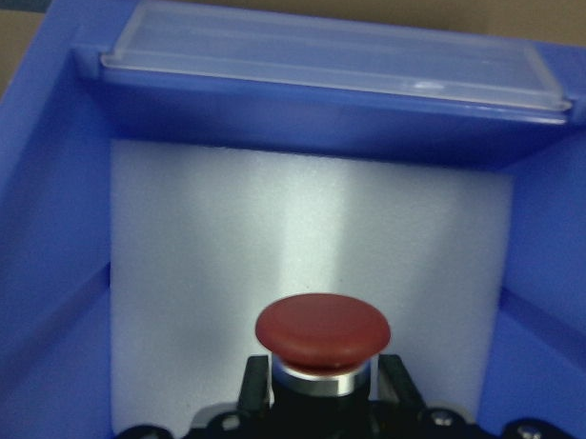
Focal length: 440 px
From the lens, the point at [202, 404] is about 20.5 cm away.
Looking at the red-capped button at [322, 329] and the point at [173, 398], what sits nearer the lens is the red-capped button at [322, 329].
The point at [68, 43] has a depth from the camera of 13.7 cm.
Relative to the camera, the point at [402, 144] sits at a depth of 17.9 cm.
Between the point at [121, 116] and the point at [183, 383], the lens is nearest to the point at [121, 116].
The distance between the camera and the point at [189, 383] comes out to 20.3 cm.
